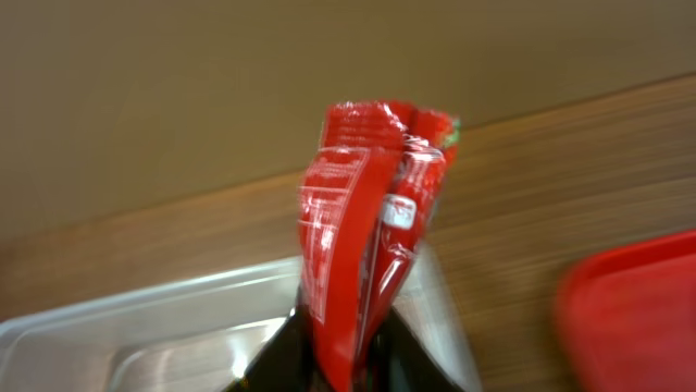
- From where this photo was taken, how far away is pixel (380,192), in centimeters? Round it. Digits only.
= 7
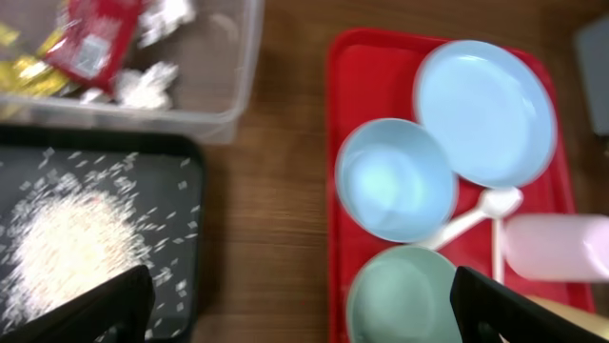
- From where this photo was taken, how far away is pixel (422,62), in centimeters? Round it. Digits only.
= 38
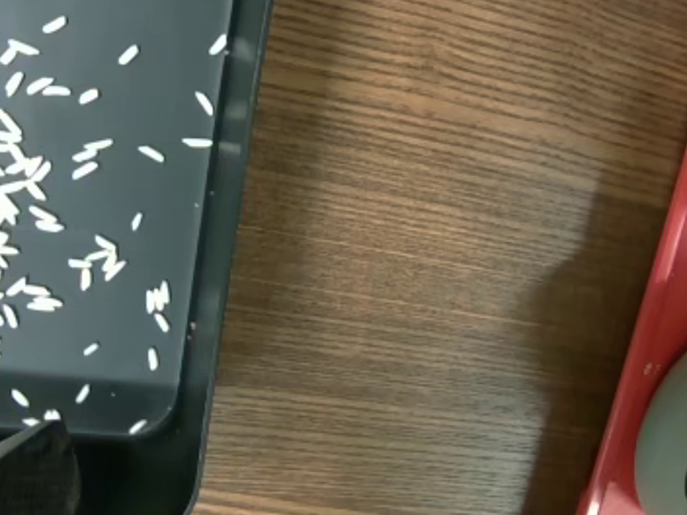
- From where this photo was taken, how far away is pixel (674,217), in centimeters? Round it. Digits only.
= 19
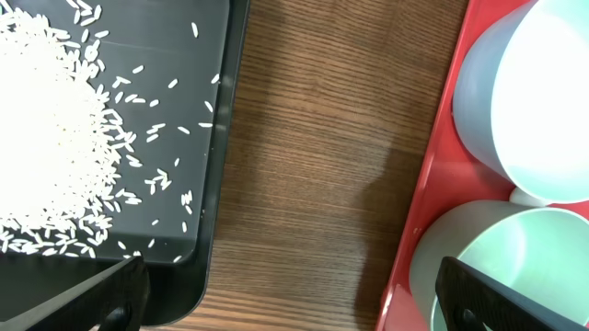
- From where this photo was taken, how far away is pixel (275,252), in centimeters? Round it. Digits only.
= 20
